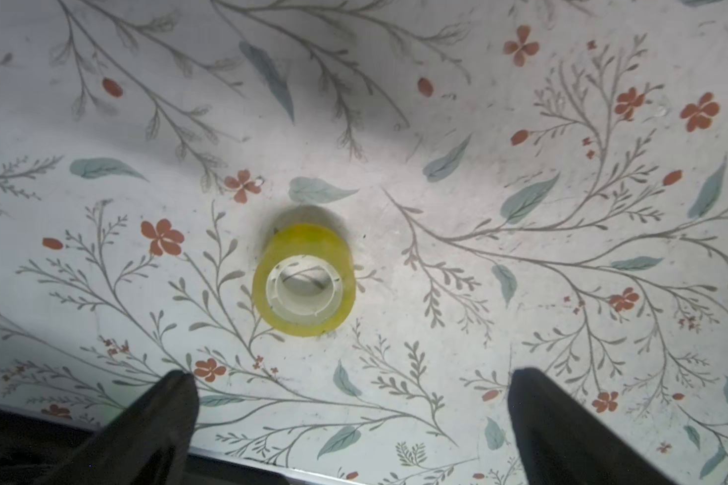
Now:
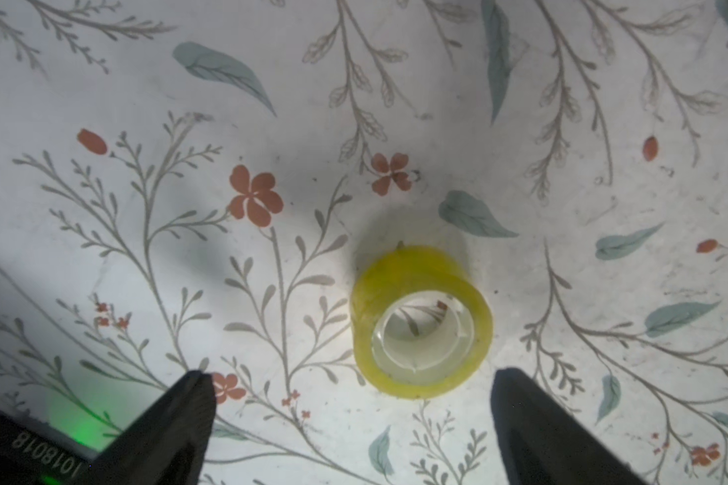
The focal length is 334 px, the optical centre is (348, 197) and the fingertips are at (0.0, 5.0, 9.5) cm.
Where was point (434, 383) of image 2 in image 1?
[332, 318]
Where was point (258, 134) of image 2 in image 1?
[144, 197]
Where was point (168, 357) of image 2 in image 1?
[163, 361]
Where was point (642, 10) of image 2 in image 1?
out of view
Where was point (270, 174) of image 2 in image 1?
[165, 219]
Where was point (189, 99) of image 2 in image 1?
[93, 194]
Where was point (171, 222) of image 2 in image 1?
[121, 274]
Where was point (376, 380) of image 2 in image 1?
[289, 330]
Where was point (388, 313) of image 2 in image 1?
[273, 282]
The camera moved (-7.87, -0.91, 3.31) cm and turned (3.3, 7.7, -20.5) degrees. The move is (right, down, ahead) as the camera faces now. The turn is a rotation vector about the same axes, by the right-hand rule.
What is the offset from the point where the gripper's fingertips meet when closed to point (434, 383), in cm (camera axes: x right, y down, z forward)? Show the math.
Same point in image 1: (332, 318)
Lens distortion: small
Corrected for the turn = (332, 318) rotated by (-3.3, -7.7, 20.5) degrees = (239, 321)
Parallax in x = 239 − 434 = -195 px
Pixels from centre = 239 − 348 = -109 px
Depth = (focal length × move right − pixels from centre × move ahead) / parallax = (334 × (-7.87) − (-109) × 3.31) / (-195) = (-2628.58 − (-360.79)) / (-195) = -2267.79 / (-195) = 11.6 cm
Right of the camera ≈ 3.0 cm
Down from the camera ≈ 6.1 cm
From the fingertips = (right, down, depth) − fingertips = (3.0, 6.1, 11.6) − (0.0, 5.0, 9.5) = (3.0, 1.1, 2.1) cm
Between the fingers? no
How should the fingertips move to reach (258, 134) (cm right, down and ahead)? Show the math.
Same point in image 1: (144, 197)
Lens distortion: small
Corrected for the turn = (144, 197) rotated by (-3.3, -7.7, 20.5) degrees = (90, 130)
Parallax in x = 90 − 258 = -168 px
Pixels from centre = 90 − 348 = -258 px
Depth = (focal length × move right − pixels from centre × move ahead) / parallax = (334 × (-7.87) − (-258) × 3.31) / (-168) = (-2628.58 − (-853.98)) / (-168) = -1774.6 / (-168) = 10.6 cm
Right of the camera = (x − centre x) × depth / focal length = (258 − 348) × 10.6 / 334 = -2.9 cm
Down from the camera = (y − centre y) × depth / focal length = (134 − 197) × 10.6 / 334 = -2.0 cm
From the fingertips = (right, down, depth) − fingertips = (-2.9, -2.0, 10.6) − (0.0, 5.0, 9.5) = (-2.9, -7.0, 1.1) cm
Between the fingers? no
